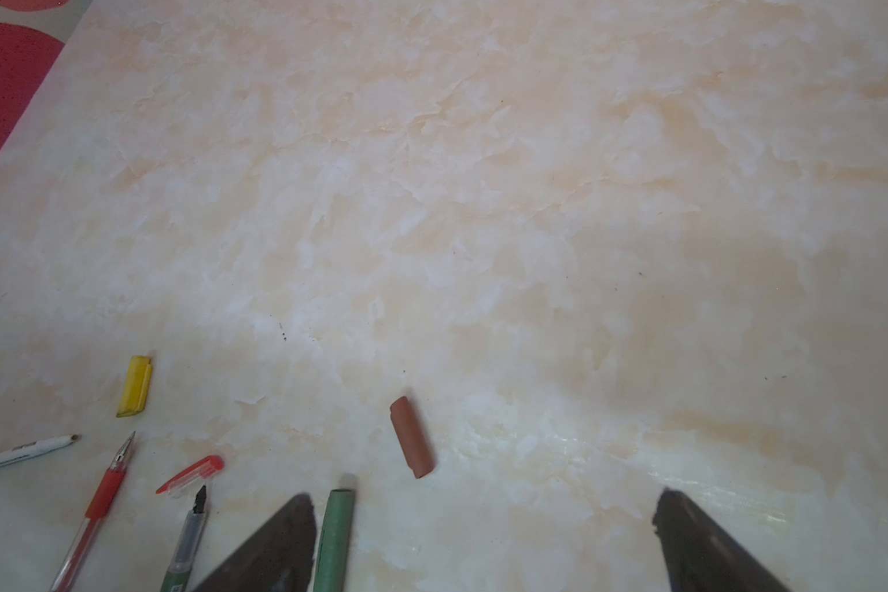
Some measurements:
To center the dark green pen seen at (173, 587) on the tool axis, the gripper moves 19.1 cm to the left and 16.7 cm down.
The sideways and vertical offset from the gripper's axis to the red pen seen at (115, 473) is 26.1 cm to the left and 13.9 cm down.
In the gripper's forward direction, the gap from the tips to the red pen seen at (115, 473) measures 12.8 cm.
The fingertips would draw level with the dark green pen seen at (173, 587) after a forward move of 7.4 cm.
